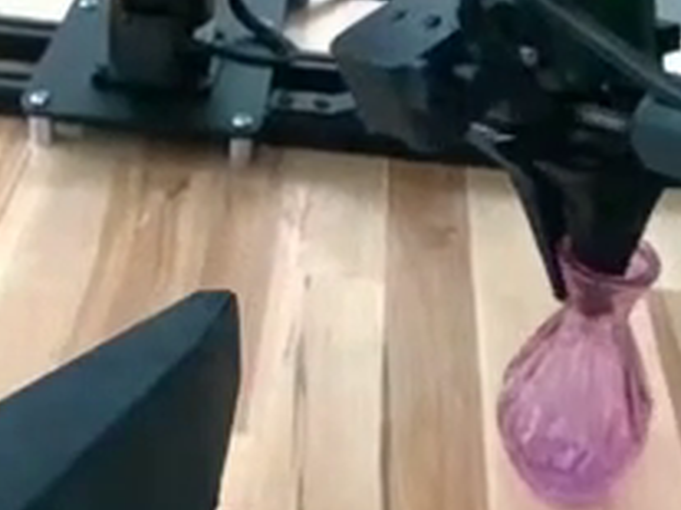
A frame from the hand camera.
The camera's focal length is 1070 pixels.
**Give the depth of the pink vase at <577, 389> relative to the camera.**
about 40.2 cm

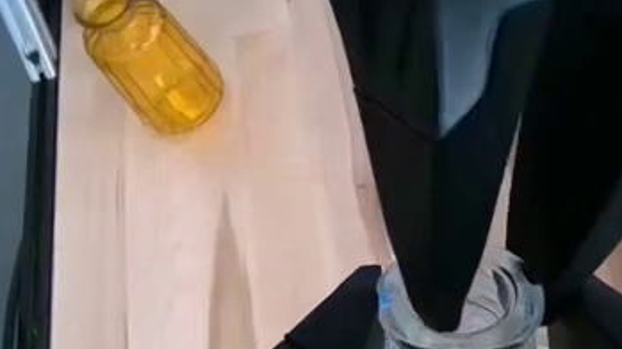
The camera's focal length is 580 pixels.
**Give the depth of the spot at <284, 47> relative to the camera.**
about 44.8 cm

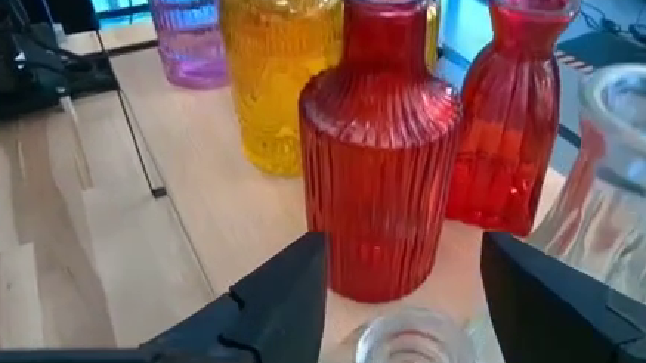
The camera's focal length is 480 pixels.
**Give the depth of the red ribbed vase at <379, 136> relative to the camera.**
about 15.6 cm

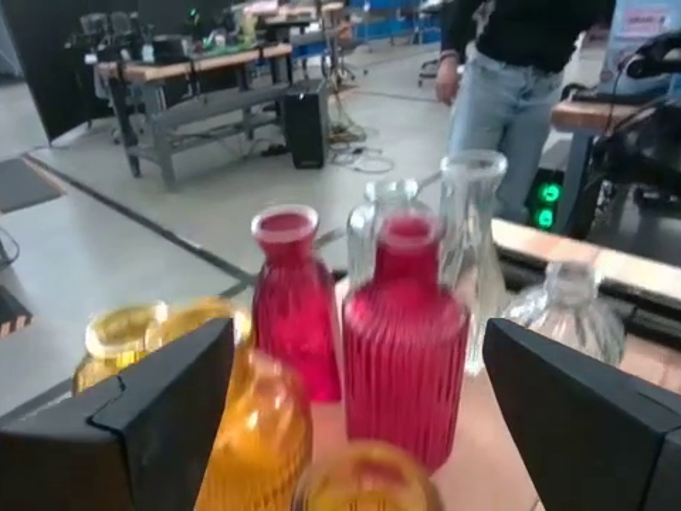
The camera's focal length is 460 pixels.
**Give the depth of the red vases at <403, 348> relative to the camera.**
about 19.1 cm

